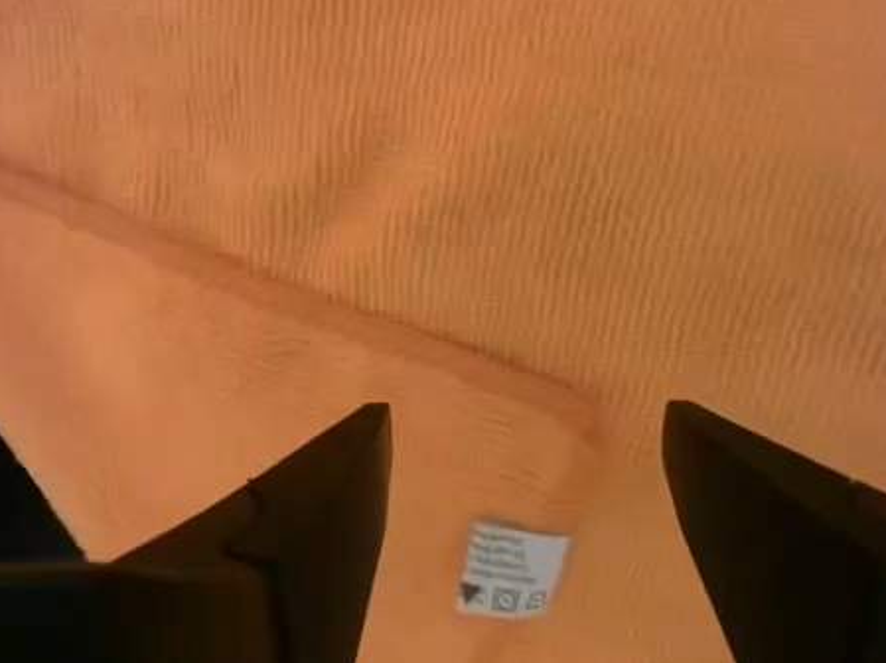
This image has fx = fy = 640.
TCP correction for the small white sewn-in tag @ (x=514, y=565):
Left: 0.1 centimeters and down: 4.1 centimeters.
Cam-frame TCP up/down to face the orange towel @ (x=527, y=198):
Up.
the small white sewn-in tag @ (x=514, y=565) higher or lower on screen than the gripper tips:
Lower.
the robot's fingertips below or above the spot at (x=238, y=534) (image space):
Above.
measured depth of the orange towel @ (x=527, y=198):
11.9 centimeters.
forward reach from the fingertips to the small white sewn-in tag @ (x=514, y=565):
1.6 centimeters.
